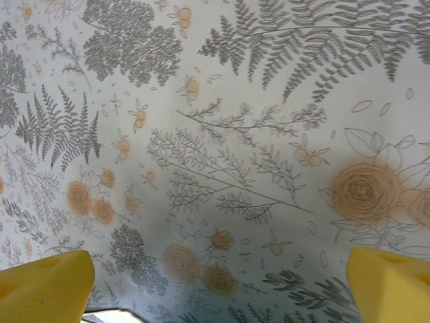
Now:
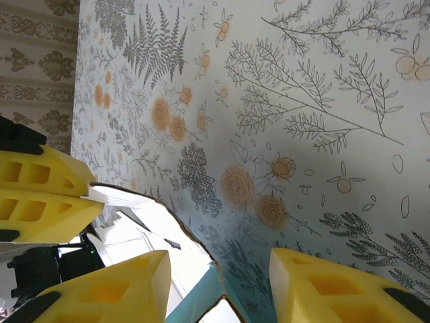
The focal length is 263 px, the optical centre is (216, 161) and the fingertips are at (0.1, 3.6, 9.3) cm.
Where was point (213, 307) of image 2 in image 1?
out of view
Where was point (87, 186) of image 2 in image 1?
out of view
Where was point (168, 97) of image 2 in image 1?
[87, 180]
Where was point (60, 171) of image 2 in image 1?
out of view
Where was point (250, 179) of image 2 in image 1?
[193, 253]
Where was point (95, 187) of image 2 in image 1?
out of view
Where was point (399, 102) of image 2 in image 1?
[303, 182]
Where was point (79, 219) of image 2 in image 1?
out of view
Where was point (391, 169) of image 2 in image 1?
[308, 232]
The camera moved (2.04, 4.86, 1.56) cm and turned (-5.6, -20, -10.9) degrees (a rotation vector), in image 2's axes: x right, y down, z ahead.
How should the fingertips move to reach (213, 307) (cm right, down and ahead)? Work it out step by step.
Same point in image 1: out of view, so can't triangulate
Estimated depth ~ 8.0 cm
Right of the camera = (x - centre x) * depth / focal length = (213 - 216) * 8.0 / 263 = -0.1 cm
Down from the camera = (y - centre y) * depth / focal length = (307 - 161) * 8.0 / 263 = 4.4 cm
Offset = (right, down, depth) - fingertips = (-0.1, 4.4, 8.0) - (0.1, 3.6, 9.3) = (-0.2, 0.8, -1.3) cm
Would closing now pinch that exact spot? yes
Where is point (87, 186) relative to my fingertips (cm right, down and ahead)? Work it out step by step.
Same point in image 1: out of view, so can't triangulate
Estimated depth ~ 13.9 cm
Right of the camera = (x - centre x) * depth / focal length = (87 - 216) * 13.9 / 263 = -6.8 cm
Down from the camera = (y - centre y) * depth / focal length = (186 - 161) * 13.9 / 263 = 1.3 cm
Offset = (right, down, depth) - fingertips = (-6.8, 1.3, 13.9) - (0.1, 3.6, 9.3) = (-6.9, -2.3, 4.6) cm
Would closing now pinch that exact spot? no
